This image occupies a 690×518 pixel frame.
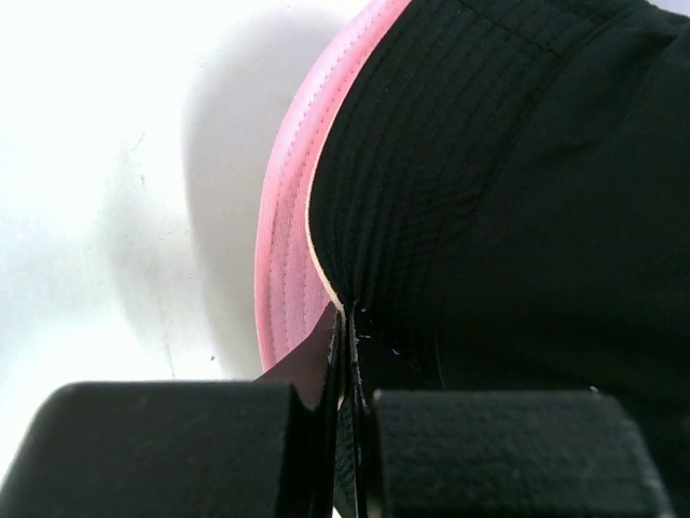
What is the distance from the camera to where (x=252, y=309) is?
22.5cm

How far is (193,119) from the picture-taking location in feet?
0.679

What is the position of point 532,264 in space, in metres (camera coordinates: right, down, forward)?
(0.089, 0.001, 0.204)

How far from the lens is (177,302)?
0.202m

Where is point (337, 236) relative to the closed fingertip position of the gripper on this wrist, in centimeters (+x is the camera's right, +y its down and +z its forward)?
(-0.2, -2.7, 0.9)

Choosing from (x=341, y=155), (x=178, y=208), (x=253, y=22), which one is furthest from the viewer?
(x=253, y=22)

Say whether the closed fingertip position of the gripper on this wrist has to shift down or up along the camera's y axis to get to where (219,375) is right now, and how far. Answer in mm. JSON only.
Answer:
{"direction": "down", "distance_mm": 39}

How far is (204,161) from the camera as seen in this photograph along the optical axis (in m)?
0.210

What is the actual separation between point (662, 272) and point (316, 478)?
8.59 inches

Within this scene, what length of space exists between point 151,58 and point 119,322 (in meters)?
0.122

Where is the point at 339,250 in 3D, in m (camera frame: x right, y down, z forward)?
(-0.004, -0.004, 0.158)

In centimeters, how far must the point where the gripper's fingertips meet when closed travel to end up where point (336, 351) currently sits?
5.0

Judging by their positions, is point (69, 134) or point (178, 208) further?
point (178, 208)

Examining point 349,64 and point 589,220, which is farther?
point 589,220

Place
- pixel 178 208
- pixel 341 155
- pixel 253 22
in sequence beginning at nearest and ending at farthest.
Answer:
pixel 341 155
pixel 178 208
pixel 253 22

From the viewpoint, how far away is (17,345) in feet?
0.537

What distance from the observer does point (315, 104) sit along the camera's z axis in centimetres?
15.8

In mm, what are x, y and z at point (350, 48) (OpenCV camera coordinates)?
(1, -83, 162)

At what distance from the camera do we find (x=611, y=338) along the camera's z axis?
8.18 inches

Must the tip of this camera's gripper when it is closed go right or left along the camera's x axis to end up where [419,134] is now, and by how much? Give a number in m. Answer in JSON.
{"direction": "right", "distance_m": 0.031}

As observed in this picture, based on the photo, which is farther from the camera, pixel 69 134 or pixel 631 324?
pixel 631 324

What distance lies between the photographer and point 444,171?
0.590ft

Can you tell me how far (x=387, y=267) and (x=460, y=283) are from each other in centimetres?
4.4

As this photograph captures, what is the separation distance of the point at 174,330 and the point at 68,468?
0.182 metres

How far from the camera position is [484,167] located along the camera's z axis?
0.619 feet

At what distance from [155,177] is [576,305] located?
212mm

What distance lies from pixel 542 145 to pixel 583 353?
0.104 m
